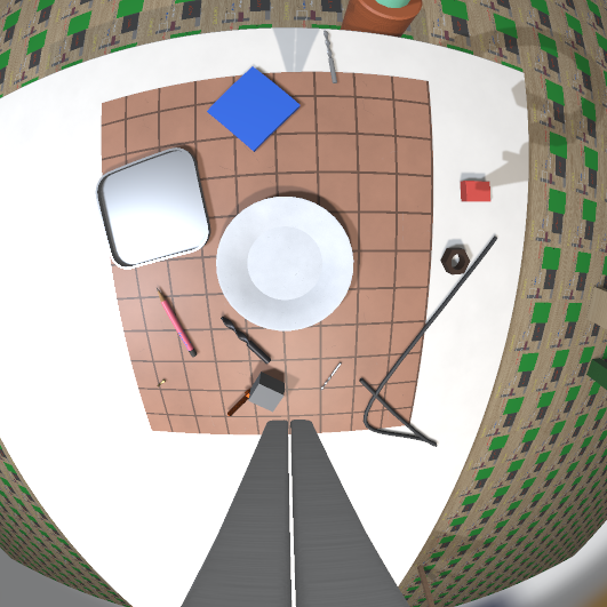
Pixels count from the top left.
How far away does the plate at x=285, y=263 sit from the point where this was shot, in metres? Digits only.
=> 0.378
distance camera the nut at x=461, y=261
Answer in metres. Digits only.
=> 0.382
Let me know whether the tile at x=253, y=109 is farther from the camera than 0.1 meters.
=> Yep
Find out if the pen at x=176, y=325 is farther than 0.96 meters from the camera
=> Nope
